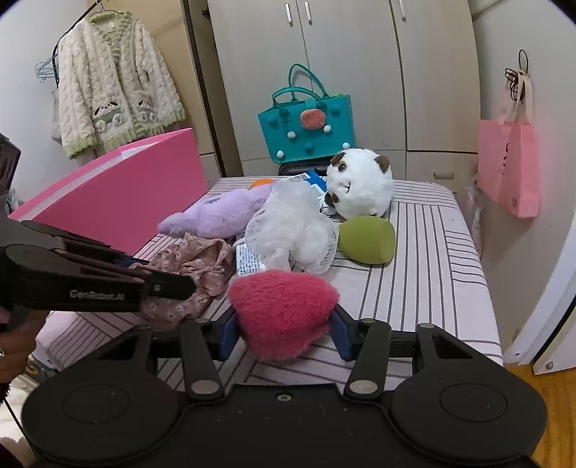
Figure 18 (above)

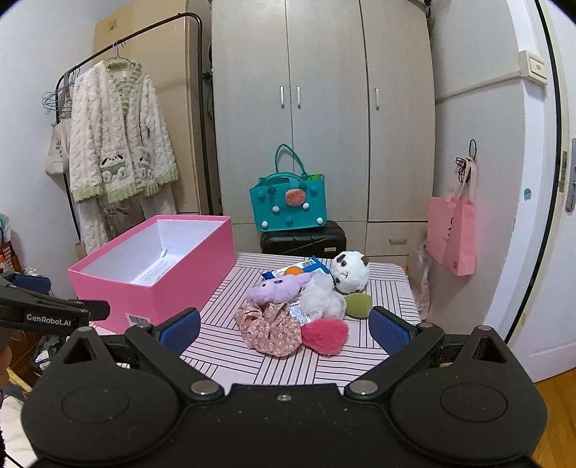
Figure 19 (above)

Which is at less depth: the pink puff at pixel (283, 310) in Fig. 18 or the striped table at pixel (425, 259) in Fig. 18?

the pink puff

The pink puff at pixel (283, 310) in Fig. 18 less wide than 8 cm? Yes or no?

yes

